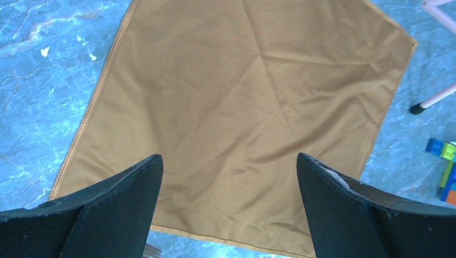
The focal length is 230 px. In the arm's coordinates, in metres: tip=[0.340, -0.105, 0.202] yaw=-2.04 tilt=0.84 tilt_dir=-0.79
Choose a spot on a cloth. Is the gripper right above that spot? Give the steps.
Cloth: at (244, 83)
Where the gripper would land: (184, 131)
Gap right in the image ≈ 0.090 m
Gap up in the image ≈ 0.069 m
Image right, in the arm's axes = (cos(yaw), sin(yaw)) = (cos(-2.04), sin(-2.04)) = (-0.452, -0.892)
Image up, in the arm's axes = (-sin(yaw), cos(yaw)) = (0.892, -0.452)
Move = gap right · image right + gap up · image up = 0.090 · (-0.452, -0.892) + 0.069 · (0.892, -0.452) = (0.021, -0.111) m
Target = tip + move = (0.340, -0.105) + (0.021, -0.111) = (0.361, -0.216) m
Length of the move = √(0.021² + (-0.111)²) = 0.113 m
Lined up (within 0.02 m)? 0.113 ≥ 0.02, so no
